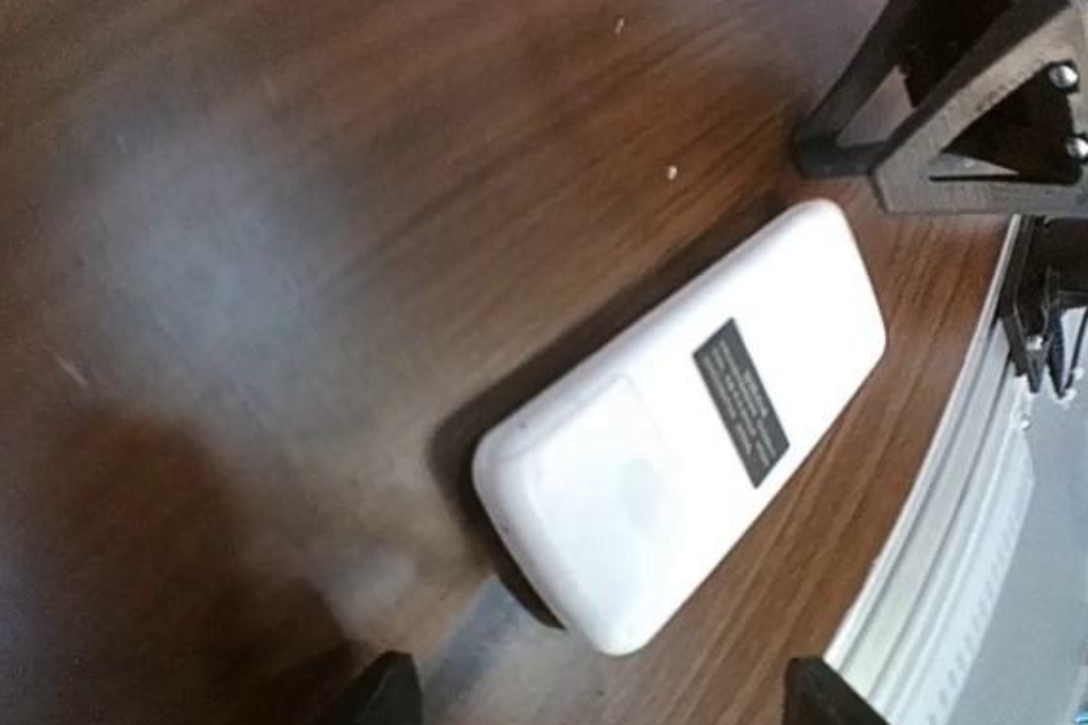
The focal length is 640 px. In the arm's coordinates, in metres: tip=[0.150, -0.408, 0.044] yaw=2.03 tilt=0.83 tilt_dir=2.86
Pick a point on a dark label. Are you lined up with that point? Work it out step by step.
Dark label: pixel (727, 370)
Spot straight below the gripper: (492, 636)
Gap right in the image ≈ 0.047 m
Gap up in the image ≈ 0.057 m
Image right, in the arm's axes = (cos(yaw), sin(yaw)) = (cos(2.03), sin(2.03)) = (-0.443, 0.896)
Image up, in the arm's axes = (-sin(yaw), cos(yaw)) = (-0.896, -0.443)
Move = gap right · image right + gap up · image up = 0.047 · (-0.443, 0.896) + 0.057 · (-0.896, -0.443) = (-0.072, 0.017) m
Goal = tip + move = (0.150, -0.408) + (-0.072, 0.017) = (0.078, -0.391) m
Distance to move = √((-0.072)² + 0.017²) = 0.074 m
Lined up (within 0.02 m)? 0.074 ≥ 0.02, so no
